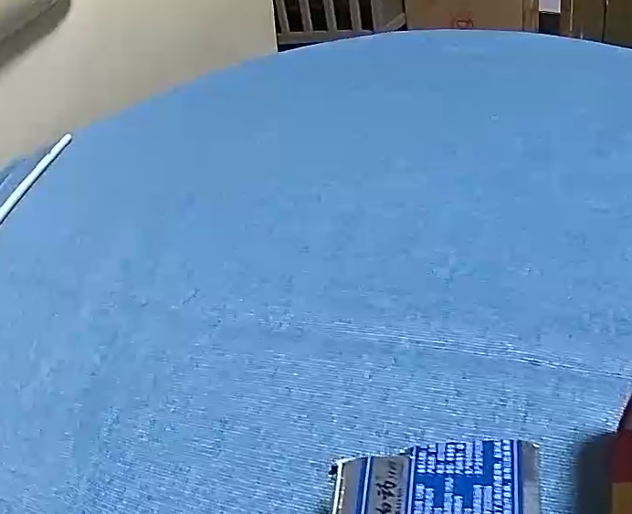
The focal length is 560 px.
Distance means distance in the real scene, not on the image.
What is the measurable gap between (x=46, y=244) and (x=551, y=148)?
1.112ft

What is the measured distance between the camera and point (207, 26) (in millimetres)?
666

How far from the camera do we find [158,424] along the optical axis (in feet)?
0.724

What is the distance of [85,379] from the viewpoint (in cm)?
25.1

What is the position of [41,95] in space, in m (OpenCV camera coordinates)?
(-0.271, -0.170, 0.490)

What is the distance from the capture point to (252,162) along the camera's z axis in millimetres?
376

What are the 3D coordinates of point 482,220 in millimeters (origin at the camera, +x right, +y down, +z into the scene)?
(85, -21, 283)

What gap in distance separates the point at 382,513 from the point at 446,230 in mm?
172

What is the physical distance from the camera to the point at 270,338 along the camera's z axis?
0.245 m

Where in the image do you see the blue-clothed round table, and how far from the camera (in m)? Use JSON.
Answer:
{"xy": [472, 222], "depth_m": 0.283}

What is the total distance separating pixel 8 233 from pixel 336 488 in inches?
14.31

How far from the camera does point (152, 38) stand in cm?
59.6

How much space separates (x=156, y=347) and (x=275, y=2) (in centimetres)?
192.3

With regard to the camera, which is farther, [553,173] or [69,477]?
[553,173]

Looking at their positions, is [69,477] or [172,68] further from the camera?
[172,68]

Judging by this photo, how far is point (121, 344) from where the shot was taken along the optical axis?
264 millimetres

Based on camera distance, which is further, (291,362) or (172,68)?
(172,68)

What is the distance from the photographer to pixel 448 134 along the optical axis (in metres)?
0.359
